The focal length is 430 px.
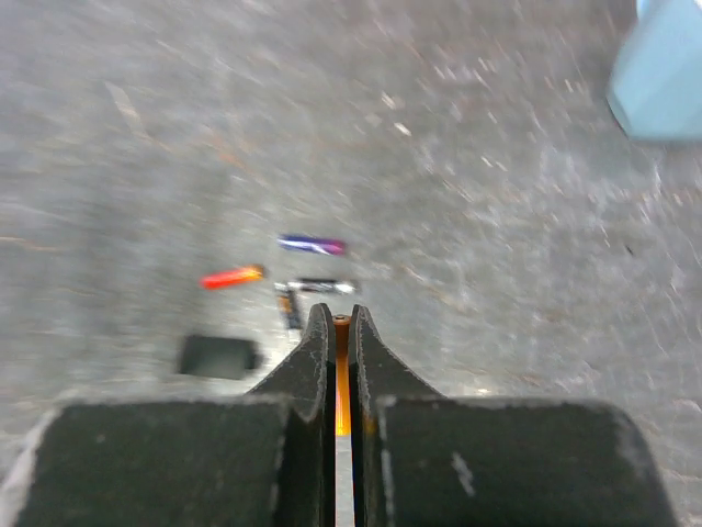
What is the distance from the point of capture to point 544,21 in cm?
30.4

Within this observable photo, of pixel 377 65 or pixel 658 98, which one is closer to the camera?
pixel 658 98

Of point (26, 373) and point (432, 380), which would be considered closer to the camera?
point (432, 380)

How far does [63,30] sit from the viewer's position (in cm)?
39.0

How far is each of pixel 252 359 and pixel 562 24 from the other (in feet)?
1.055

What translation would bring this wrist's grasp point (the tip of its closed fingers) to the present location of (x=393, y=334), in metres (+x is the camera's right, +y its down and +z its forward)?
(0.032, 0.028, 0.137)

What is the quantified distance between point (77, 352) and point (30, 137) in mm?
200

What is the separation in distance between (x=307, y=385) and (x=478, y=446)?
5.4 cm

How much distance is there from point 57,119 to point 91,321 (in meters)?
0.185

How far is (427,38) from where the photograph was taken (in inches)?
12.56

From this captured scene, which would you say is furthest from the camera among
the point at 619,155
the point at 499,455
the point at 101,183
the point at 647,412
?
the point at 101,183

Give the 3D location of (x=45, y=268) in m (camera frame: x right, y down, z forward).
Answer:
(-0.250, 0.004, 0.349)

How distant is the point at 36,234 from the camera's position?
356 millimetres

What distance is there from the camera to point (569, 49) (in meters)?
0.297

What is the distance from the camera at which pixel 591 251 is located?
272 mm

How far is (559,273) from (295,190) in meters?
0.190

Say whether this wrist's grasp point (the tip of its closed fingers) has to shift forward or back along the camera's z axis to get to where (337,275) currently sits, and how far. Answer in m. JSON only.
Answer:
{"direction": "forward", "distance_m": 0.152}

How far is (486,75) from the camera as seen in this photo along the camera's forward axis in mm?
306

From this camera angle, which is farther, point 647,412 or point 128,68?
point 128,68

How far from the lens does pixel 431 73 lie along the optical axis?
31.4cm

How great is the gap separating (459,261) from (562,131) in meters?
0.114

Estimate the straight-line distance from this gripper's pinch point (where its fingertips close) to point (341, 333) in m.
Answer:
0.020

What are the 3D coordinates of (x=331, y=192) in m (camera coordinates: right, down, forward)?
(-0.013, -0.052, 0.312)

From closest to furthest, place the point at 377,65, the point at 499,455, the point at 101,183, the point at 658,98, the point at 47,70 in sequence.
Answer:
1. the point at 499,455
2. the point at 658,98
3. the point at 377,65
4. the point at 101,183
5. the point at 47,70

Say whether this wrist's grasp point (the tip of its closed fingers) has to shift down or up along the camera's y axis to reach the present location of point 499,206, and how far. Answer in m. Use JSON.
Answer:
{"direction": "up", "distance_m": 0.057}

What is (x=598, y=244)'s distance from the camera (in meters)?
0.272

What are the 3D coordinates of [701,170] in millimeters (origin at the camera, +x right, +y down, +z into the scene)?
(223, -59, 268)
